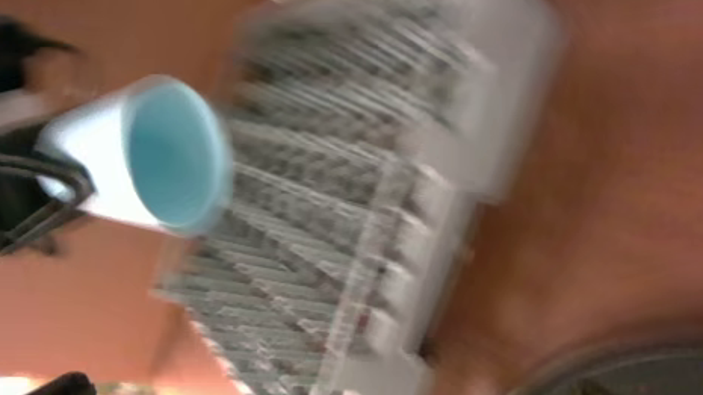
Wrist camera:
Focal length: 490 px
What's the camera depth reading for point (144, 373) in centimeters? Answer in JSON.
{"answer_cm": 93.9}

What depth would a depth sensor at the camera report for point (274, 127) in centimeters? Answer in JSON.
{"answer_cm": 72.4}

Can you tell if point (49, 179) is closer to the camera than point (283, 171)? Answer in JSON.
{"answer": true}

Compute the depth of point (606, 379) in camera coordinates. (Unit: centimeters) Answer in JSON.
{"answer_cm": 30.5}

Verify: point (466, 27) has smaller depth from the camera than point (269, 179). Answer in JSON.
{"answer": true}

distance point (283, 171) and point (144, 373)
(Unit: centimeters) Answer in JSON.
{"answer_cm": 55.1}

